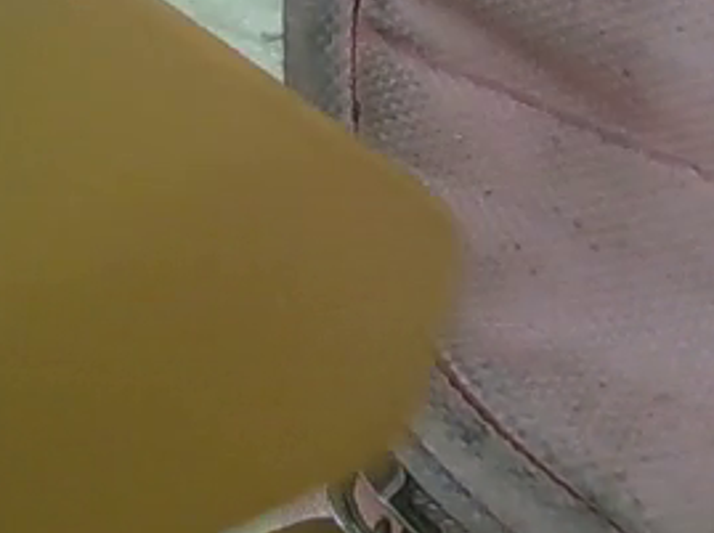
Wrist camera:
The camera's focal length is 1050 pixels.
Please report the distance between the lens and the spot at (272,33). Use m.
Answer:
That's 0.214 m.
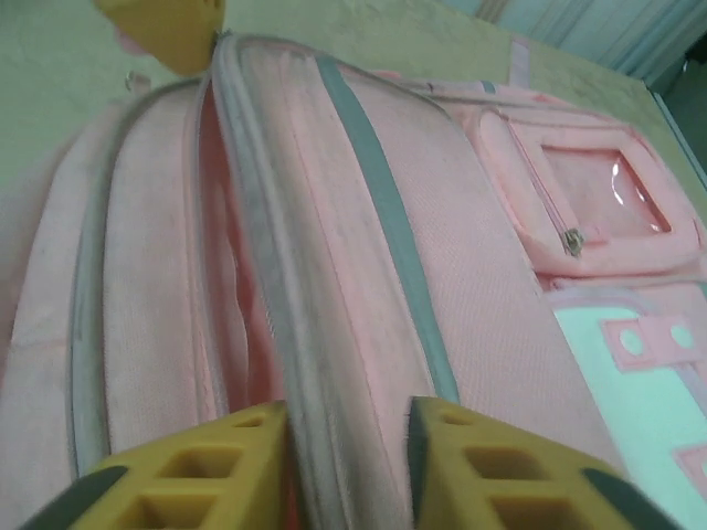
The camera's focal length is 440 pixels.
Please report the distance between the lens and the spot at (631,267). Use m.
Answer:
That's 0.248 m.
